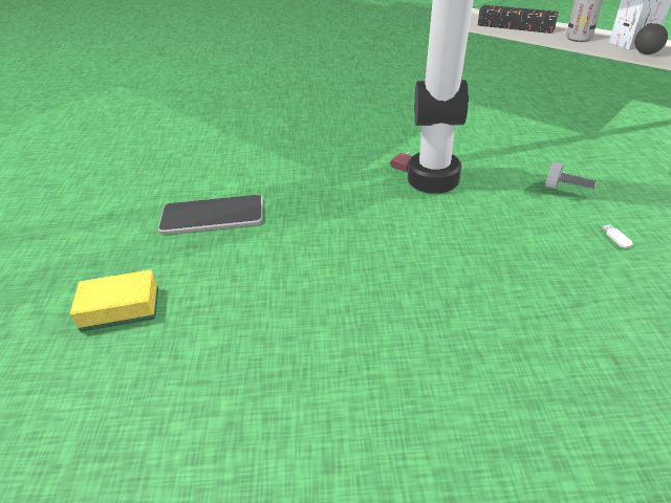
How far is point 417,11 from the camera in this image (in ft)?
5.156

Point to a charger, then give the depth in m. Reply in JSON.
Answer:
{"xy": [401, 161], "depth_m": 0.825}

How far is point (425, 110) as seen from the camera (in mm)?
699

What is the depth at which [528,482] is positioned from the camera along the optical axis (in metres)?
0.429

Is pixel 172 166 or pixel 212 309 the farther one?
pixel 172 166

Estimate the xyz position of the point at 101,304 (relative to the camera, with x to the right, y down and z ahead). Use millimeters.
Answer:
(-266, 60, 576)

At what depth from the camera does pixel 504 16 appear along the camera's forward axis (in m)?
1.362

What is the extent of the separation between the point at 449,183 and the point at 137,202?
48.5 centimetres

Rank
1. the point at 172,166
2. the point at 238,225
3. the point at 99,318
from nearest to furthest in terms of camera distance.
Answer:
the point at 99,318 → the point at 238,225 → the point at 172,166

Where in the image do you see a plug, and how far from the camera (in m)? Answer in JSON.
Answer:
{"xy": [618, 237], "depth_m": 0.664}

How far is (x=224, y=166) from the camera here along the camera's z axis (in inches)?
34.33

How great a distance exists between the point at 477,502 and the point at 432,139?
490 mm

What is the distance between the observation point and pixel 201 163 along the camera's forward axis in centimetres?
88.1

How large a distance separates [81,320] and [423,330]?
1.270ft

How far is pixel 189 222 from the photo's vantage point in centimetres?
73.3

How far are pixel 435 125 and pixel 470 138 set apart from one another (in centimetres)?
21.5

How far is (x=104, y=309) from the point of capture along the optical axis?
573 millimetres

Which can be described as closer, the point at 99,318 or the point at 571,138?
the point at 99,318

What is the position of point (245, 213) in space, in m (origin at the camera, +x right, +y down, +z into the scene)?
(-0.132, -0.057, 0.745)

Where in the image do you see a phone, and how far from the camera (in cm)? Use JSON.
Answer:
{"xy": [211, 214], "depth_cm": 74.6}
